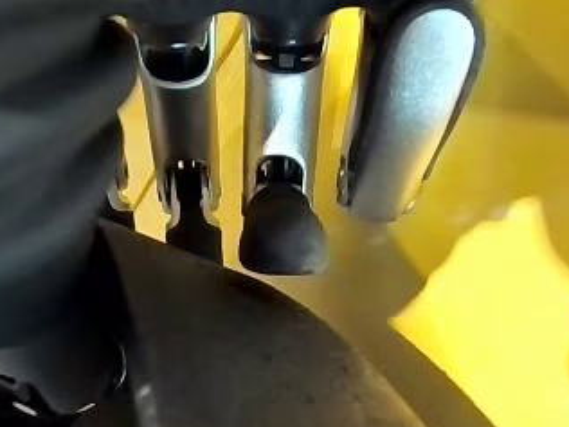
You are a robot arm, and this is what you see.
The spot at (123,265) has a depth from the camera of 7.7 cm.
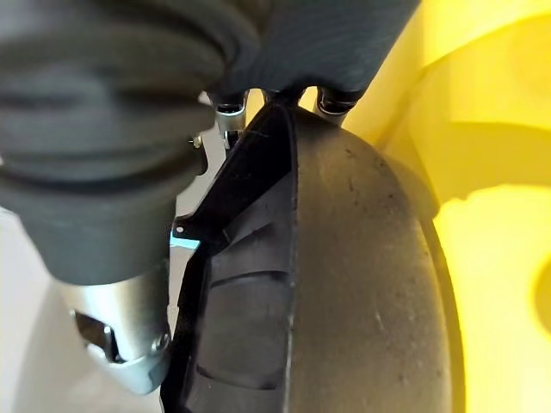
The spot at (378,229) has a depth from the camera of 8.9 cm.
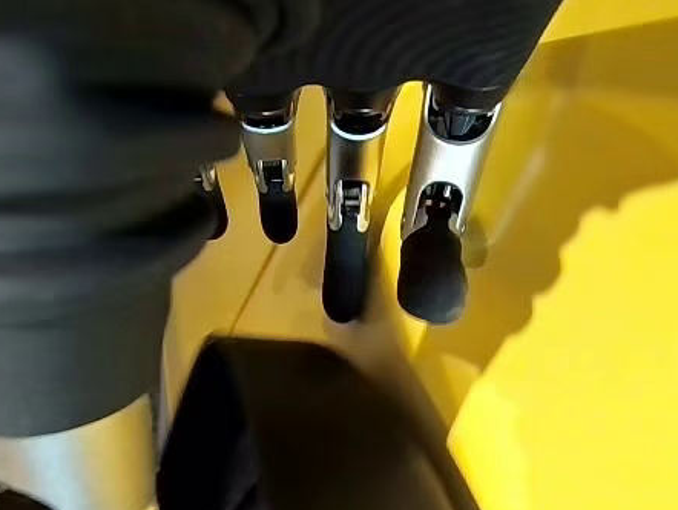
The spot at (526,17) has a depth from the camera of 8.1 cm.
